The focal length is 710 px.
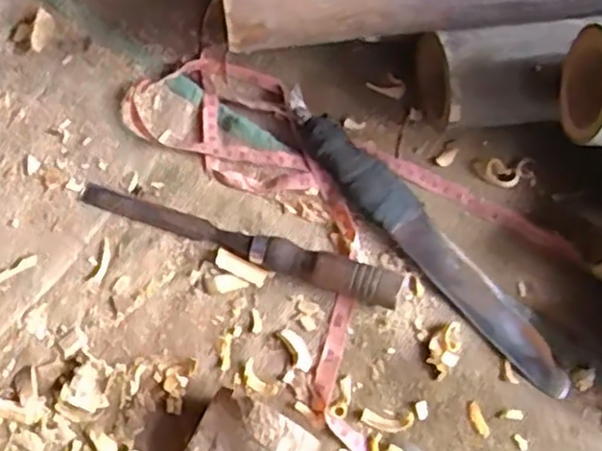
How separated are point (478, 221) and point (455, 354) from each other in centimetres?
10.3

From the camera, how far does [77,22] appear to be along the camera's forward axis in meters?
0.569

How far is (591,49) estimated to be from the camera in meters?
0.432

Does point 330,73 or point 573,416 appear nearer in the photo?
point 573,416

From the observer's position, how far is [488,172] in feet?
1.730

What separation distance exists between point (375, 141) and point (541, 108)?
120 millimetres

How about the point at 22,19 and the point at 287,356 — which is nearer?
the point at 287,356

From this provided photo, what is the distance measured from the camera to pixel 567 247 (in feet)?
1.653

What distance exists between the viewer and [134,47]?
56.9 cm

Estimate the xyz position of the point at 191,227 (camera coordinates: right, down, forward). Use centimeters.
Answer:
(-7.9, 0.2, 50.6)

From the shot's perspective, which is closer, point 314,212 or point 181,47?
point 314,212

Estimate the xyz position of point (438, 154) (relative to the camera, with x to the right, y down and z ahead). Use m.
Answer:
(0.104, -0.053, 0.539)

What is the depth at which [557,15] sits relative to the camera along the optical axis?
49.1 cm

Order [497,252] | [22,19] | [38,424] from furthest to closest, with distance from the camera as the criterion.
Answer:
[22,19]
[497,252]
[38,424]

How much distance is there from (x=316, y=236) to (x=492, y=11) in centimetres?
19.4

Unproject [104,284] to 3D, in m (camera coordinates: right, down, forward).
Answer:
(-0.138, 0.041, 0.492)

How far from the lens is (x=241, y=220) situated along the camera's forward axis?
507mm

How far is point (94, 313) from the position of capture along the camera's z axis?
0.484 meters

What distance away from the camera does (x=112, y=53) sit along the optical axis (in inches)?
22.27

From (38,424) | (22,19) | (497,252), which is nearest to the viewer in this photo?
(38,424)

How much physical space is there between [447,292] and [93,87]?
1.025 feet

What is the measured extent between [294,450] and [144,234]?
0.191 metres

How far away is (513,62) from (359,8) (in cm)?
11.1
